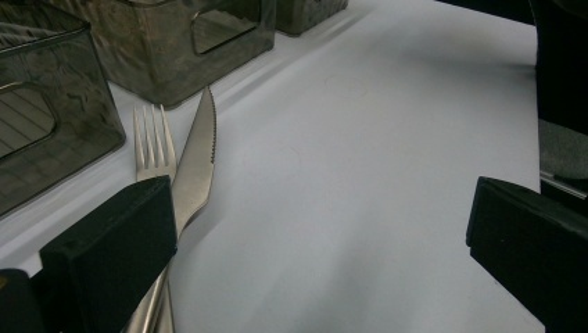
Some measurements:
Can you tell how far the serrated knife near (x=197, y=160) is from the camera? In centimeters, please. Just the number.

17.6

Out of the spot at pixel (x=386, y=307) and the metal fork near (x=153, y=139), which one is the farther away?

metal fork near (x=153, y=139)

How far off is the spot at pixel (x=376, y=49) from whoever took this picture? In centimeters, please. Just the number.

34.3

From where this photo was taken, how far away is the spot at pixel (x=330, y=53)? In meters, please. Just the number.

0.324

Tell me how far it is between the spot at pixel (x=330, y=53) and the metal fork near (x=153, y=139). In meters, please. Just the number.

0.207

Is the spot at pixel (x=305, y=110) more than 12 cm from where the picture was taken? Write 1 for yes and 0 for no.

1

